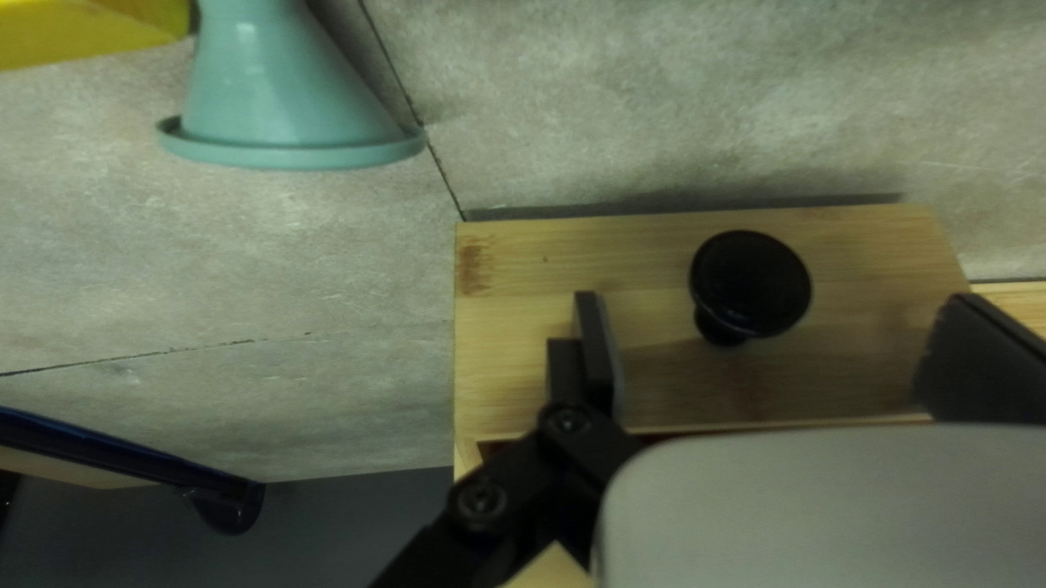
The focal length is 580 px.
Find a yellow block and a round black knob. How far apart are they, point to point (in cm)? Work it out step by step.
Yellow block: at (52, 29), depth: about 9.0 cm
Round black knob: at (749, 276), depth: about 15.7 cm
Gap in the image plane: about 13.9 cm
Depth gap = 15.7 - 9.0 = 6.7 cm
Straight-line distance = sqrt(gap in the image plane^2 + depth gap^2) = sqrt(13.9^2 + 6.7^2) = 15.4 cm
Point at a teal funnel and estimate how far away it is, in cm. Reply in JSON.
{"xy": [285, 111], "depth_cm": 10.6}
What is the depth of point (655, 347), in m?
0.166
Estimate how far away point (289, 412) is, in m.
0.376
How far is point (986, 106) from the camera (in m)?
0.164
